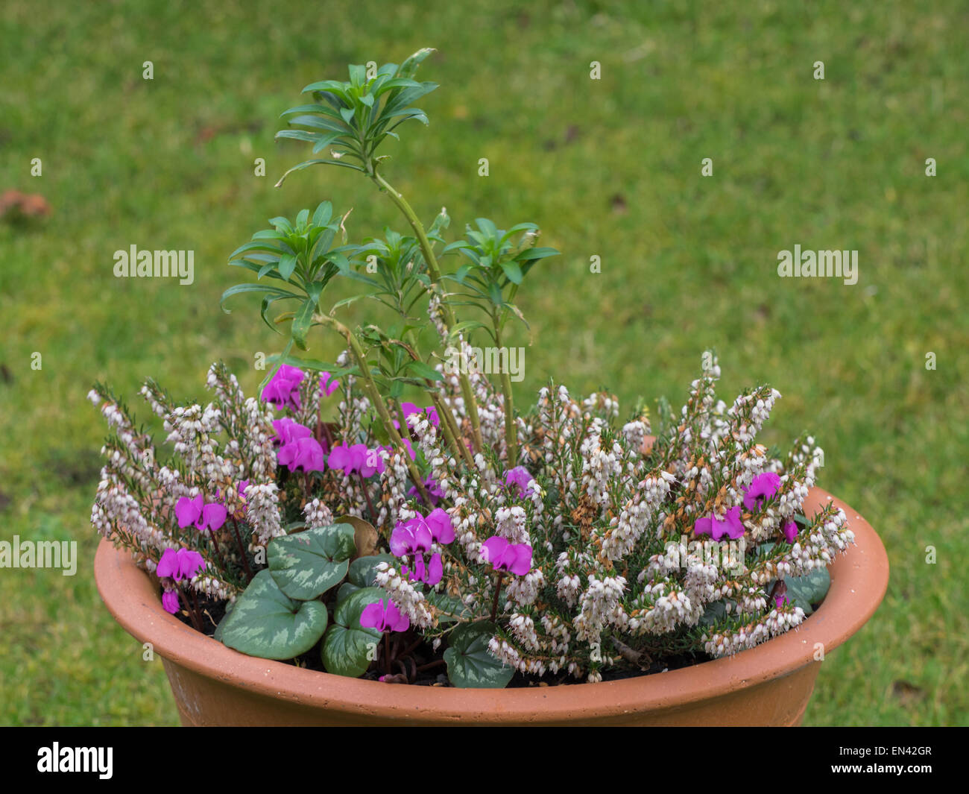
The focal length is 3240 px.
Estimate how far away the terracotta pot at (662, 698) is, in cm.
157.0
